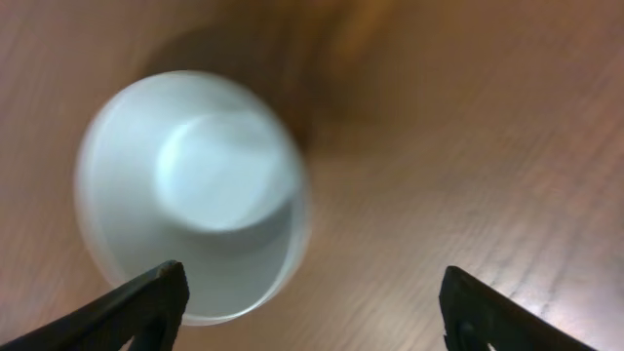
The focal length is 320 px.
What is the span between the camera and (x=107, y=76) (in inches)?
8.10

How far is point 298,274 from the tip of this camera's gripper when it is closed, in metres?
0.098

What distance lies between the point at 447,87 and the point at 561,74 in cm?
4.9

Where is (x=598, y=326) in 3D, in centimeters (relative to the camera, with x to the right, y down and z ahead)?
(14.1, 7.4, 15.3)

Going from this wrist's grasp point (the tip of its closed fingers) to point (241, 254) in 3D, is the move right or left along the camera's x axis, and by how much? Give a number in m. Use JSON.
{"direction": "left", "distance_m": 0.039}

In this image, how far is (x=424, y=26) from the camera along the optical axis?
156 millimetres

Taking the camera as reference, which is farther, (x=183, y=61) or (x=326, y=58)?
(x=183, y=61)

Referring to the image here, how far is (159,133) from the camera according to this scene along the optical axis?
0.635 ft

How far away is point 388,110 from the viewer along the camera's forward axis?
0.540ft

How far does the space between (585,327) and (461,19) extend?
16.2 cm

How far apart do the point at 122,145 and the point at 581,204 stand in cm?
23.6

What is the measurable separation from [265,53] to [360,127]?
0.222ft

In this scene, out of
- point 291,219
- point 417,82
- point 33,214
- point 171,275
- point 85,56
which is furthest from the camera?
point 33,214

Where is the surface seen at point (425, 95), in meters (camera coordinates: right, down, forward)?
(0.059, -0.040, 0.159)

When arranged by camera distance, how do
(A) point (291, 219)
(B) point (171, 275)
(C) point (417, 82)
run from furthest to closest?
(A) point (291, 219), (C) point (417, 82), (B) point (171, 275)

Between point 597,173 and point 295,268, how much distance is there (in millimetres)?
159

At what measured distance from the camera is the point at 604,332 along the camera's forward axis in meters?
0.153

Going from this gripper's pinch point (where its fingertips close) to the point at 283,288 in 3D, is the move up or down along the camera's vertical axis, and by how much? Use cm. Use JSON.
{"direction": "down", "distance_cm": 3.5}

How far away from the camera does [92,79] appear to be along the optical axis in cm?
20.9

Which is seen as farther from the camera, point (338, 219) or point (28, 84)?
point (28, 84)

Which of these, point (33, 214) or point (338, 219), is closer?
point (338, 219)

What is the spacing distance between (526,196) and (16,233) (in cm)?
35.0

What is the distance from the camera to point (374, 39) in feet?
0.532

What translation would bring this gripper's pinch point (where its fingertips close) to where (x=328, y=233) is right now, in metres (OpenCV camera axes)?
(0.011, -0.001, 0.087)

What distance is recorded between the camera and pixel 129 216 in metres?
0.168

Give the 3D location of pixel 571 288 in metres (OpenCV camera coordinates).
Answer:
(0.129, 0.056, 0.154)

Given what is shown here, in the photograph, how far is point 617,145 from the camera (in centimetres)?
14.2
